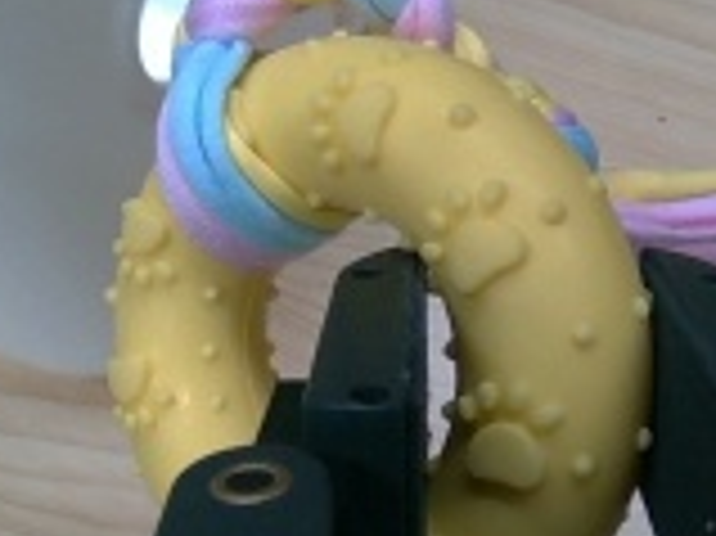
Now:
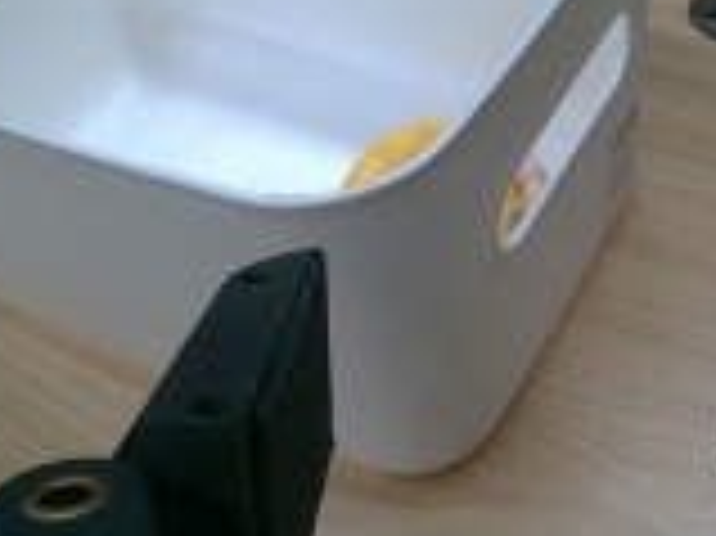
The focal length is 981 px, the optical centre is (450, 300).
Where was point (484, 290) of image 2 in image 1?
[134, 137]
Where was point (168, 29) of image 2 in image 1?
out of view
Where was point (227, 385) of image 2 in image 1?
on the gripper
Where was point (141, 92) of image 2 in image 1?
out of view
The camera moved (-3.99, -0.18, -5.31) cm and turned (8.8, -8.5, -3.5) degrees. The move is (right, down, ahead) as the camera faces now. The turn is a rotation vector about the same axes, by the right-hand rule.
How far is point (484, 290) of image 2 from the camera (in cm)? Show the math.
In image 1: (134, 137)
Lens distortion: small
Corrected for the turn = (134, 137) rotated by (-8.8, 8.5, 3.5) degrees = (297, 279)
Disparity in x = 297 - 484 = -187 px
Pixels from centre = 297 - 450 = -153 px
Depth = (focal length × move right - pixels from centre × move ahead) / disparity = (981 × (-3.99) - (-153) × (-5.31)) / (-187) = (-3914.19 - 812.43) / (-187) = -4726.62 / (-187) = 25.3 cm
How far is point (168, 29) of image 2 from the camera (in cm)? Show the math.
In image 1: out of view, so can't triangulate
Depth ≈ 44.4 cm
